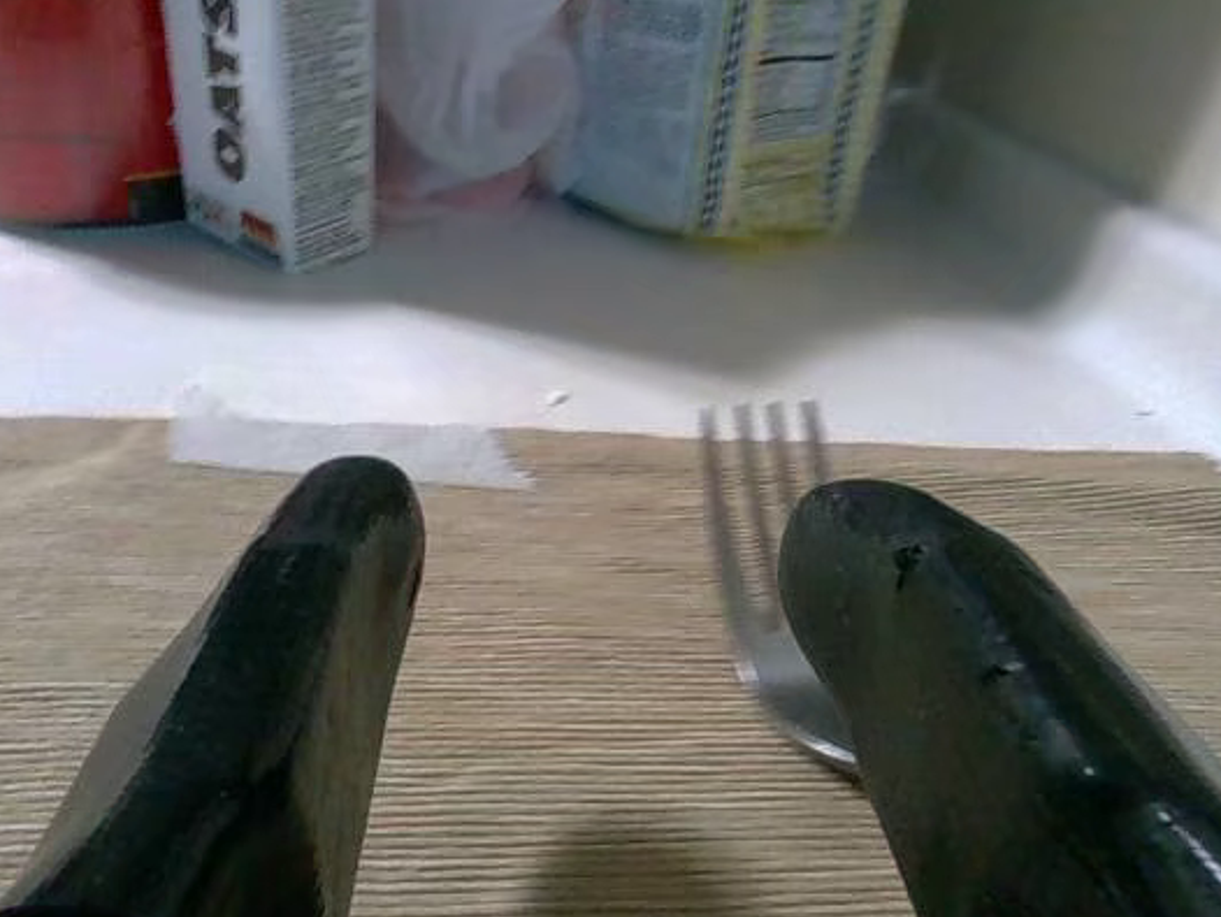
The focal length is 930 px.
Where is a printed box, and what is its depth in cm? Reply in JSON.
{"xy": [746, 54], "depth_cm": 26.3}
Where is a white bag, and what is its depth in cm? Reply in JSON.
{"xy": [493, 42], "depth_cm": 25.7}
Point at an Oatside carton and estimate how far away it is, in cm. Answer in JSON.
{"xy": [270, 66], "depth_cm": 22.5}
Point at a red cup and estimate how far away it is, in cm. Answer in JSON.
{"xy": [15, 54], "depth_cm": 24.4}
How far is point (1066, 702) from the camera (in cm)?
6.1
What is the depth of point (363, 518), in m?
0.085
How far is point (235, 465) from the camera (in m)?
0.172
